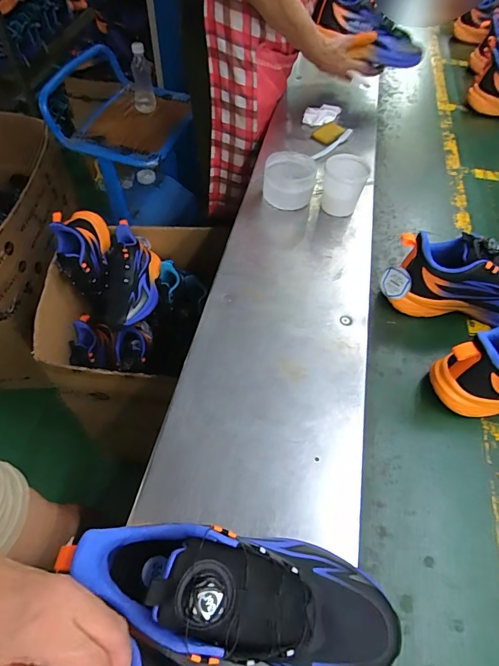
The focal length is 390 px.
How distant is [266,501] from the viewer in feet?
1.403

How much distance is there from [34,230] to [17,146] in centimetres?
48.7

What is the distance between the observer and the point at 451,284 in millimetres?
546

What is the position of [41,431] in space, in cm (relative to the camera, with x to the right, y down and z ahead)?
(-62.0, 29.3, 116.4)

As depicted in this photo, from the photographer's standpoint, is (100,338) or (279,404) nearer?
(279,404)

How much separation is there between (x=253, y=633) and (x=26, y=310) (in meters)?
0.984

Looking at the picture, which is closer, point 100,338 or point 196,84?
point 100,338

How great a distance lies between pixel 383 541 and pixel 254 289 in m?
0.365

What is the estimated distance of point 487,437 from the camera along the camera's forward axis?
496mm

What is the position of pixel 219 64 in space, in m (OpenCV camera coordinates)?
(-0.062, -0.557, 0.811)

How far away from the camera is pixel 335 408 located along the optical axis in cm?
49.0

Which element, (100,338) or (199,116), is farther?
(199,116)

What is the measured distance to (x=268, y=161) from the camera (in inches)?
27.06

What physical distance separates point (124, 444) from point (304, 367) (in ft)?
2.147

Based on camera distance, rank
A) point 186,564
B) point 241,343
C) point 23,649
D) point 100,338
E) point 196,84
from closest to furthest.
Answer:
point 23,649 → point 186,564 → point 241,343 → point 100,338 → point 196,84

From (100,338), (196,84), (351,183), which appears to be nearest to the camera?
(351,183)

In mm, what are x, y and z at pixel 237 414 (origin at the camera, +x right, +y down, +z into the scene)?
(-15, 101, 482)

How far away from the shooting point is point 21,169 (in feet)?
4.340

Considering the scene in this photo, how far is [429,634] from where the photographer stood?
0.381m

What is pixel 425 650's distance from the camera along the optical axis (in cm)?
37.4

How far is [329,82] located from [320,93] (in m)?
0.073

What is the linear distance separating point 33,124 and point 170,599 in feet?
4.693

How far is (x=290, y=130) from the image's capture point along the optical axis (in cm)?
86.6
